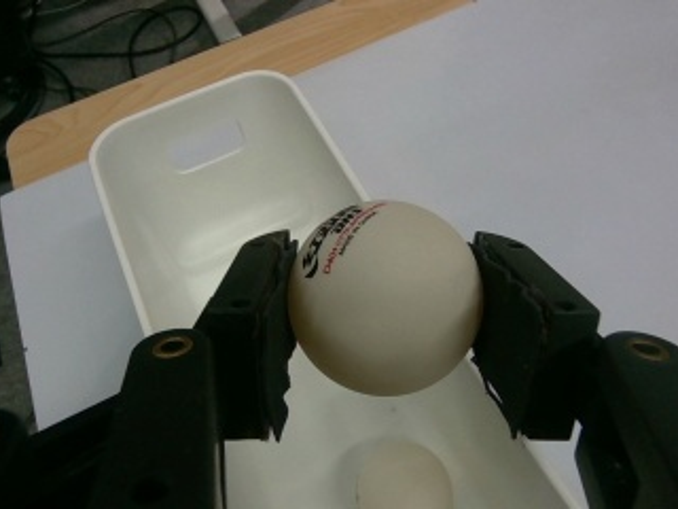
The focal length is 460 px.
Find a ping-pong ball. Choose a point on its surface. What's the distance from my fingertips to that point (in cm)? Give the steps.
Where the fingertips would meet: at (378, 285), depth ≈ 11.4 cm
Ping-pong ball: at (384, 278), depth ≈ 8.2 cm
Ahead = object depth - fingertip depth = 8.2 - 11.4 = -3.2 cm
Right of the fingertips ≈ -0.1 cm
Down from the fingertips ≈ -0.3 cm
Total distance = √(ahead² + right² + down²) = √((-3.2)² + (-0.1)² + (-0.3)²) = 3.2 cm
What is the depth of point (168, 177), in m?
0.24
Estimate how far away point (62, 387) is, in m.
0.25
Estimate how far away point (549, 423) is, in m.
0.08
